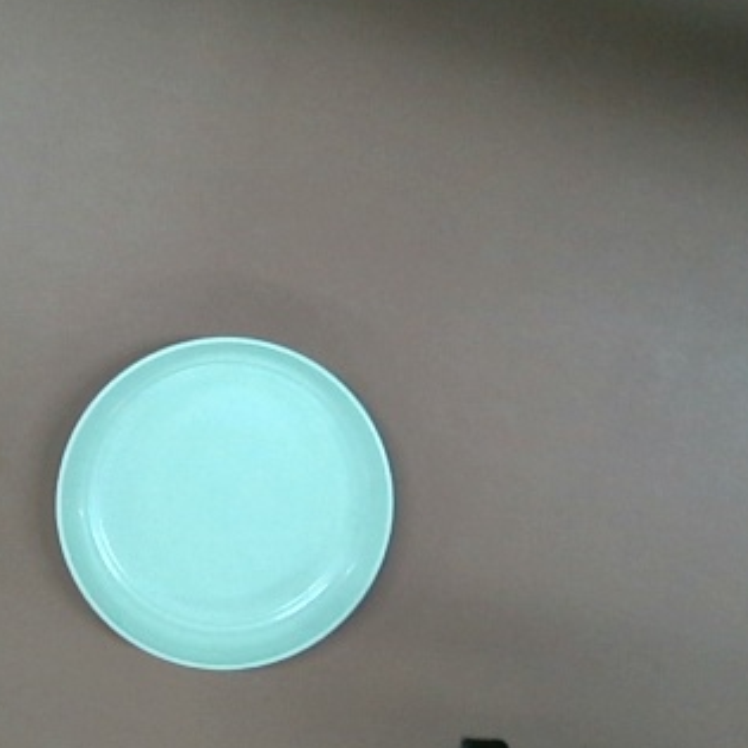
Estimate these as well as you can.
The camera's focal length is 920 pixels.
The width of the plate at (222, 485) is 19.9 centimetres.
